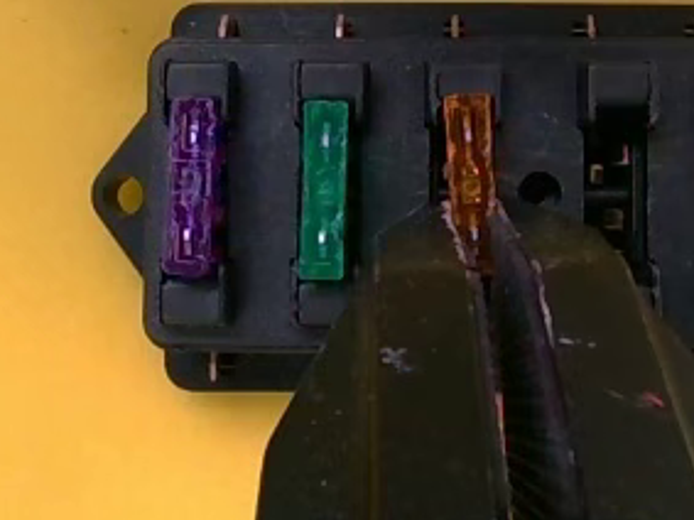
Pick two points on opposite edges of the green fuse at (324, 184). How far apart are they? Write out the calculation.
True span ≈ 1.9 cm
Opposite edges: (321, 281), (327, 100)
Apparent span = √((327 − 321)² + (281 − 100)²) = 181 px
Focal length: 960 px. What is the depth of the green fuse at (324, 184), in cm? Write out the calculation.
Depth = focal length × true span ÷ apparent span = 960 × 1.9 ÷ 181 = 10.1 cm
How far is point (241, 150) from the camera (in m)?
0.11
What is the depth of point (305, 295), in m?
0.10
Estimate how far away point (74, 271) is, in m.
0.13
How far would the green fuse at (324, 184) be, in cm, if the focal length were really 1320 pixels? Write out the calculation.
Depth = focal length × true span ÷ apparent span = 1320 × 1.9 ÷ 181 = 13.9 cm
